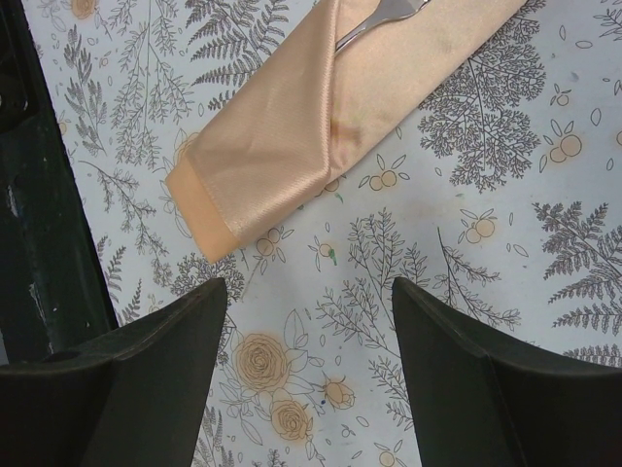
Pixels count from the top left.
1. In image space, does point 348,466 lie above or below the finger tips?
Below.
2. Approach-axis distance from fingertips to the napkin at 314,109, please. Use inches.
4.5 inches.
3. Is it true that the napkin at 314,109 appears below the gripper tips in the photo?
No.
